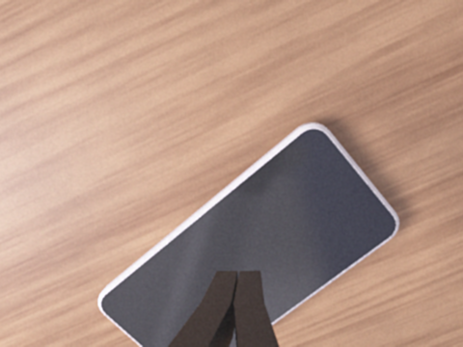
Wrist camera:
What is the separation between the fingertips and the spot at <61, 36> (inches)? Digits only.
5.4
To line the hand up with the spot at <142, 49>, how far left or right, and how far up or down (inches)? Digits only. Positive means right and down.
-1.9, -3.1
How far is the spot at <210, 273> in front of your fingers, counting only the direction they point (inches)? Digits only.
2.3
